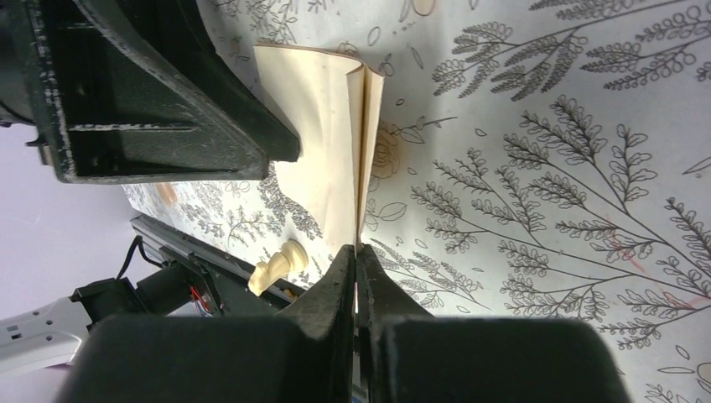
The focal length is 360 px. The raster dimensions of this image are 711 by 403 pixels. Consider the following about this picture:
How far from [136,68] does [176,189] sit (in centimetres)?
29.4

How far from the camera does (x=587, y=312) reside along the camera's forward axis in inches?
5.07

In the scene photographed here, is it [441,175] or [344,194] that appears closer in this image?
[441,175]

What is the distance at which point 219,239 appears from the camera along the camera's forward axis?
38.7 cm

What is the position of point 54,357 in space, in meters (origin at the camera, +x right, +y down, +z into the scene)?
(-0.334, 0.166, 0.394)

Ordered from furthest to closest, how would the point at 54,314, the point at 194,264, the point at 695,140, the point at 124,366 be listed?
the point at 194,264 > the point at 54,314 > the point at 695,140 > the point at 124,366

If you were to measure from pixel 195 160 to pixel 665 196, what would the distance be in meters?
0.171

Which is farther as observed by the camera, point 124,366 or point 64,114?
point 64,114

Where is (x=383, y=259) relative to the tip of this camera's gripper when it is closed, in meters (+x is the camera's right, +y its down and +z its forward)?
(0.014, 0.011, 0.050)

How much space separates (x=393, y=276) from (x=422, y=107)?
0.097 metres

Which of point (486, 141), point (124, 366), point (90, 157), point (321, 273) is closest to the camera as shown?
point (124, 366)

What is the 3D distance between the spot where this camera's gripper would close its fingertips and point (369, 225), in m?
0.048

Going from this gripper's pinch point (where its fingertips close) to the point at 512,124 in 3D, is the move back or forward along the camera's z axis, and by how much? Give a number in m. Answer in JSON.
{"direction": "back", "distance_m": 0.030}

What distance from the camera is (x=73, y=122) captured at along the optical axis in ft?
0.483

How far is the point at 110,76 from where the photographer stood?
0.505 ft

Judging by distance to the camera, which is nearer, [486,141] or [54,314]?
[486,141]

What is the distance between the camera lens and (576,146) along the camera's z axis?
0.109 meters

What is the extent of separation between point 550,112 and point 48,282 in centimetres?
86.9

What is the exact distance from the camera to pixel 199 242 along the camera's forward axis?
0.457 metres

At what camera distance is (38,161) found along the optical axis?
2.120 feet

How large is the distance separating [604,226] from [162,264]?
24.65 inches

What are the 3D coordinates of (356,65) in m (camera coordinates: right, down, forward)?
(-0.001, -0.058, 0.149)

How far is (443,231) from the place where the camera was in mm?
161

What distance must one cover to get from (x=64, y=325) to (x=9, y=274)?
36.7cm

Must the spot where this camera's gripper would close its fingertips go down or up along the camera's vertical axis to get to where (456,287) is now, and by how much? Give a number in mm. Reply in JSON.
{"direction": "down", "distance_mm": 20}

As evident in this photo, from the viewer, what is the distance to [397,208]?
17.5cm

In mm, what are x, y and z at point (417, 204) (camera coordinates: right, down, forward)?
(26, -1, 165)
